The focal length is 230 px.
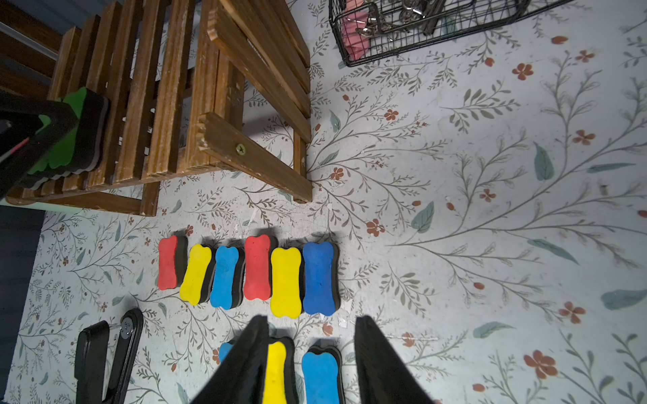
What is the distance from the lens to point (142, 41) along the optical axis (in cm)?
22.1

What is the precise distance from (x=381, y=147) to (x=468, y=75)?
0.12 metres

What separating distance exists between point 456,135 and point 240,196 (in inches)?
11.03

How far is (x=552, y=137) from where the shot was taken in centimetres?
21.0

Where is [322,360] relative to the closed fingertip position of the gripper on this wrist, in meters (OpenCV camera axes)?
(0.009, 0.103, 0.133)

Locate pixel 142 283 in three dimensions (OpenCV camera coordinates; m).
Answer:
(-0.278, 0.130, 0.368)

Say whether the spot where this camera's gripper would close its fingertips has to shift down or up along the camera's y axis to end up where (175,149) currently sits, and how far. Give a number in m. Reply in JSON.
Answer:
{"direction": "up", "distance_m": 0.086}

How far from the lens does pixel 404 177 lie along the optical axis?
252 millimetres

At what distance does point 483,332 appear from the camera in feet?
0.66

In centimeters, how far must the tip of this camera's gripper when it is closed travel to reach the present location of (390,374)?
3.9

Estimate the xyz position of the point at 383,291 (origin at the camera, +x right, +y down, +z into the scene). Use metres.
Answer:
(0.074, 0.091, 0.237)

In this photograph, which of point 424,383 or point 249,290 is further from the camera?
point 249,290

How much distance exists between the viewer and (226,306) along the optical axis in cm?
28.0

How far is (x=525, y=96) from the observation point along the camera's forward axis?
22.4 centimetres

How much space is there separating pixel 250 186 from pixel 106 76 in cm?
19.0

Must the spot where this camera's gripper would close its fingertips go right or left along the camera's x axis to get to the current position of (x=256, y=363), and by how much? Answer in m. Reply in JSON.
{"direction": "left", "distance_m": 0.020}

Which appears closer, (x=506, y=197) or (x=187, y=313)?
(x=506, y=197)

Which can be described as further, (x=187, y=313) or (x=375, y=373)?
(x=187, y=313)

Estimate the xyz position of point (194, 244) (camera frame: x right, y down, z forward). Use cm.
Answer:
(-18.0, 6.6, 34.5)

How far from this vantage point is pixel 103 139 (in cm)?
21.3

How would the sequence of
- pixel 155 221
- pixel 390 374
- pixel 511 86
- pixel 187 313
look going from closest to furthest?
pixel 390 374
pixel 511 86
pixel 187 313
pixel 155 221

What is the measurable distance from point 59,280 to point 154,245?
269 mm

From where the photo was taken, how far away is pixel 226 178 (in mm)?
346

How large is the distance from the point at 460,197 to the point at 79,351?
1.634ft

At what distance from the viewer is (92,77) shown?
0.801 ft

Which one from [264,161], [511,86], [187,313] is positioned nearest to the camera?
[264,161]

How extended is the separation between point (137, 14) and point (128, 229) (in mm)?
322
